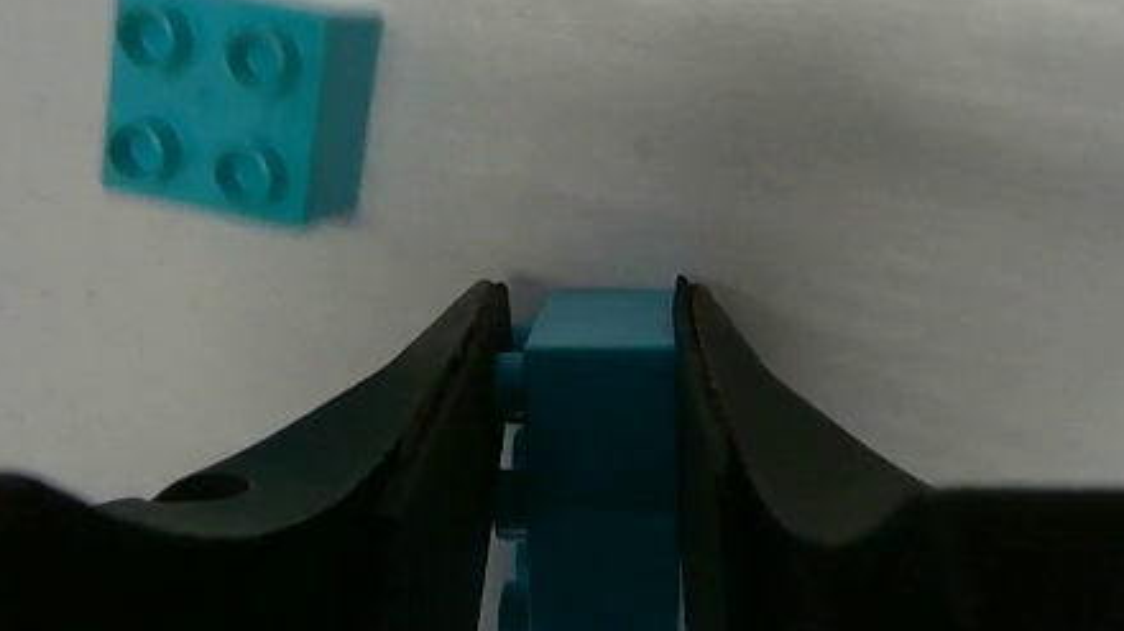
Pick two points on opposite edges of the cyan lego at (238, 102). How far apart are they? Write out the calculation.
Physical size ~ 3.5 cm
Endpoints: (111, 84), (366, 121)
Size in the image = sqrt((366 - 111)**2 + (121 - 84)**2) = 258 px
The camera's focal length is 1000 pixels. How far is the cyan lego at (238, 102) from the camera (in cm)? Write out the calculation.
Depth = focal length * physical size / size in the image = 1000 * 3.5 / 258 = 13.6 cm
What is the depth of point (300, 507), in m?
0.070
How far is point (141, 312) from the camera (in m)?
0.163
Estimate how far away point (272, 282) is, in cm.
15.9
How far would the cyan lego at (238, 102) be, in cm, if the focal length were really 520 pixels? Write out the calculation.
Depth = focal length * physical size / size in the image = 520 * 3.5 / 258 = 7.1 cm
